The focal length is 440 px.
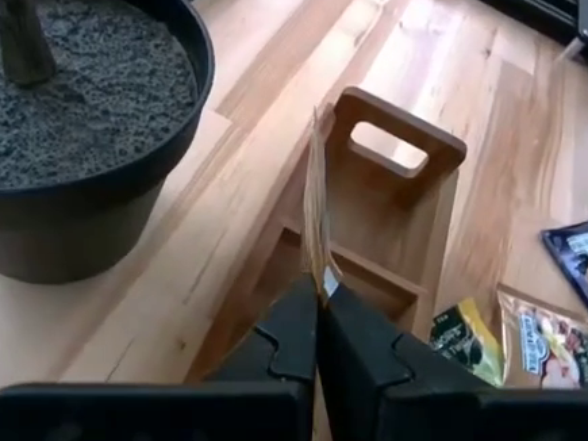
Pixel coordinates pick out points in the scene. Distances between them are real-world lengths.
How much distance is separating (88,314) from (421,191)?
17.8cm

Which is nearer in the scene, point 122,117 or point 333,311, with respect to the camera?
point 333,311

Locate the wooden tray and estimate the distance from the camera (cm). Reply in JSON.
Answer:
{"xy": [379, 211], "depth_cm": 25.8}

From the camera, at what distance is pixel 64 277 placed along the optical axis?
0.182 metres

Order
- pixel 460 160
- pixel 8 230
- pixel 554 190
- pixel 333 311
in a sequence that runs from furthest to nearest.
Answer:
1. pixel 554 190
2. pixel 460 160
3. pixel 8 230
4. pixel 333 311

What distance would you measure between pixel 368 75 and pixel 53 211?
10.88 inches

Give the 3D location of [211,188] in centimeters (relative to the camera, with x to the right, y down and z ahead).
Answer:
(-4.6, -1.8, 24.1)

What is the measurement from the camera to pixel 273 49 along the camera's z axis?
322 millimetres

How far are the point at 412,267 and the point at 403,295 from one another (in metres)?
0.025

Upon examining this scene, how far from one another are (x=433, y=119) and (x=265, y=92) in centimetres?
13.0

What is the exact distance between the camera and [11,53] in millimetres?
130

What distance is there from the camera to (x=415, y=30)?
0.396 meters

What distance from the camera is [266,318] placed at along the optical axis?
0.078 metres

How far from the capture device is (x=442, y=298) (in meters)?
0.246

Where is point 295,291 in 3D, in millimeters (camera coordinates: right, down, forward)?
(0, 15, 92)

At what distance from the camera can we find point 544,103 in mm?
391

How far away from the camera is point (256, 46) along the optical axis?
1.043 ft

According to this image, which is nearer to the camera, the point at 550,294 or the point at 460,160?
the point at 460,160
